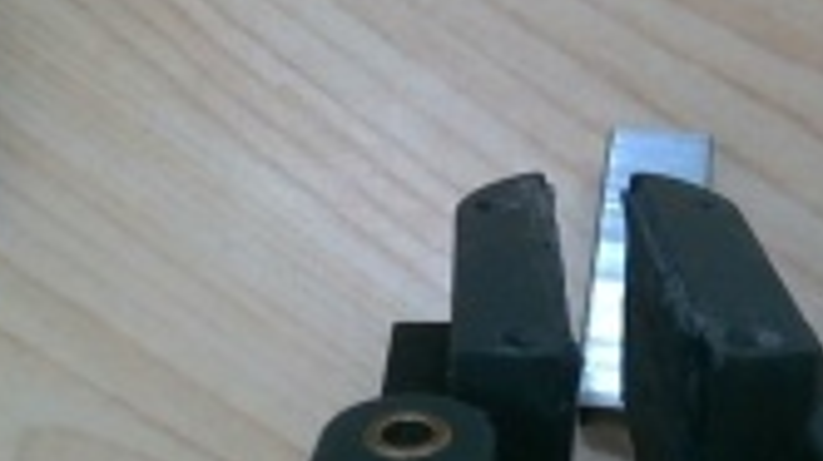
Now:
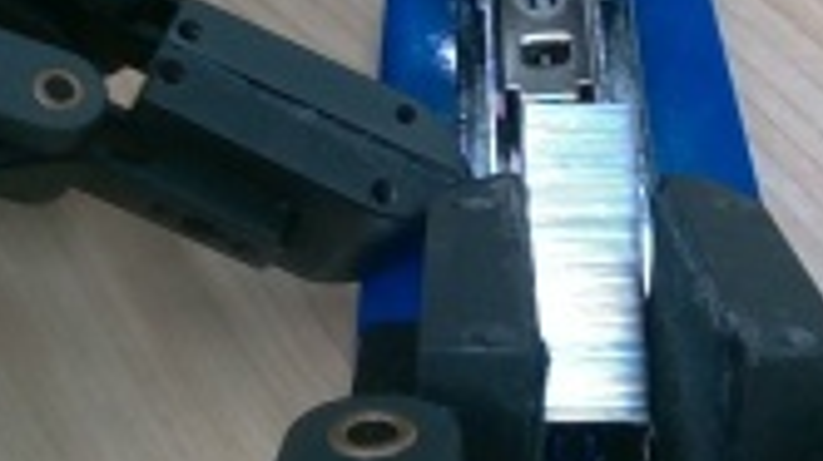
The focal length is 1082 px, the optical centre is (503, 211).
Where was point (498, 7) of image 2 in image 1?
out of view
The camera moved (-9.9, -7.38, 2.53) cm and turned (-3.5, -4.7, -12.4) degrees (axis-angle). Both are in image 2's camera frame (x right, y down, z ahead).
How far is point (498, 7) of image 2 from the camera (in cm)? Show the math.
Match in image 1: out of view, so can't triangulate
Estimated depth ≈ 13.9 cm
